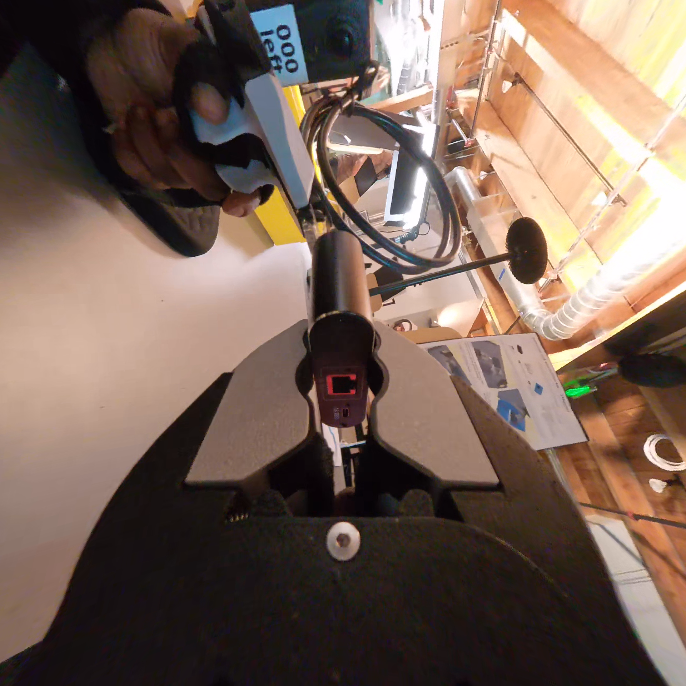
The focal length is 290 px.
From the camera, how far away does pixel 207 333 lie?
26.6 cm

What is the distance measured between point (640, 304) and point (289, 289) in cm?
369.4

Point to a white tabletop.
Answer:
(111,352)

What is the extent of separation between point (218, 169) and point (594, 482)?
573.5cm

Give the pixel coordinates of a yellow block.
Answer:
(282, 208)

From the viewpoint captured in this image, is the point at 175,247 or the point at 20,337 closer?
the point at 20,337

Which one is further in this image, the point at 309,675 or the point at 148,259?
the point at 148,259

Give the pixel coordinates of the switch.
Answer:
(337, 282)

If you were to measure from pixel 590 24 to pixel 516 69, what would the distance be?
1.197 metres

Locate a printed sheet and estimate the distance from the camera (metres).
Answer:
(520, 389), 0.693 metres

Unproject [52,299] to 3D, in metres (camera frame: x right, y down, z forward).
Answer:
(-0.141, -0.021, 0.140)

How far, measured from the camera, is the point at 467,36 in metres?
4.012

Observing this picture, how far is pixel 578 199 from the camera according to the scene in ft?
10.570

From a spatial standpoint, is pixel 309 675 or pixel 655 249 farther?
pixel 655 249

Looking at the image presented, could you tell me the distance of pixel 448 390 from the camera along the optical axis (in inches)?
3.49

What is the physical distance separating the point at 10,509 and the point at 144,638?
12.2 centimetres

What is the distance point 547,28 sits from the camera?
9.308 ft

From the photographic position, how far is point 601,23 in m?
2.526

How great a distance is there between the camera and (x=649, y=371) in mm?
2295

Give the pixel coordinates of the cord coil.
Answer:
[389, 193]

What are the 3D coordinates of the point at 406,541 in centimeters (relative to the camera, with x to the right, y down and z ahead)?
(1.1, 3.4, 5.0)

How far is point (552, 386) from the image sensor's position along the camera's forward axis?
28.04 inches
